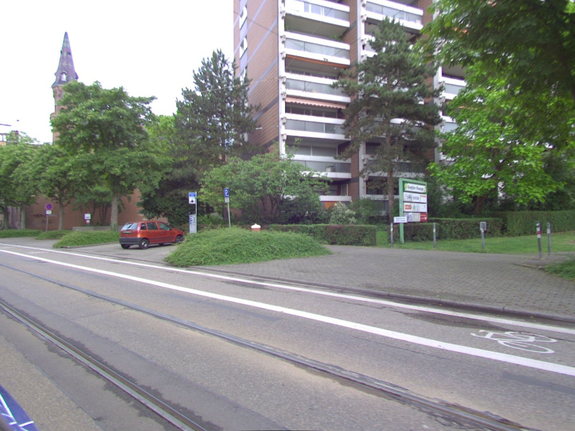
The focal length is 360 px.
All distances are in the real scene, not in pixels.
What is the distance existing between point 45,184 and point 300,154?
835 inches

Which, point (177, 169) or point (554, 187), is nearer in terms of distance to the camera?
point (554, 187)

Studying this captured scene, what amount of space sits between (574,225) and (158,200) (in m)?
27.1

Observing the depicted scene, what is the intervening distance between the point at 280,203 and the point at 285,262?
10.6 meters

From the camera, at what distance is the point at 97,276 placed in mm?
9656

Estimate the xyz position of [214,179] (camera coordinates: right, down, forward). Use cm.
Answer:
(-444, -210, 2152)

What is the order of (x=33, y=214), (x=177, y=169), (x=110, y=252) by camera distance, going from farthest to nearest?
(x=33, y=214) → (x=177, y=169) → (x=110, y=252)

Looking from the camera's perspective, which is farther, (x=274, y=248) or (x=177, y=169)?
(x=177, y=169)

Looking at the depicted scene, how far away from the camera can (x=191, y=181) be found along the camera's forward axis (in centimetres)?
2985

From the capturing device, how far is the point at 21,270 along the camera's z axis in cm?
1101

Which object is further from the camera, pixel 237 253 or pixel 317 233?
pixel 317 233

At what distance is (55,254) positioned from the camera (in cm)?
1726

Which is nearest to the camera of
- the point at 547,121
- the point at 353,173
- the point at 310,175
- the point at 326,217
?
the point at 547,121

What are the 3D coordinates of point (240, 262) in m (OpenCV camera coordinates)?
(-1.59, 1.56, 12.19)

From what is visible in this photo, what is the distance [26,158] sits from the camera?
1510 inches

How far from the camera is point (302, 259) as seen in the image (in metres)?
12.6

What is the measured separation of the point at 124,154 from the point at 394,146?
16313mm

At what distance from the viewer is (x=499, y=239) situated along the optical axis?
17.6m

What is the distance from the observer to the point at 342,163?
2639 centimetres

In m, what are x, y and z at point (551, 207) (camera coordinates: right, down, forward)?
(15.28, -0.48, 21.00)

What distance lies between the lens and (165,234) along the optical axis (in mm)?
19609

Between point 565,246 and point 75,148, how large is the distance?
88.2 feet

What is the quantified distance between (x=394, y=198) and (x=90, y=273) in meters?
18.5
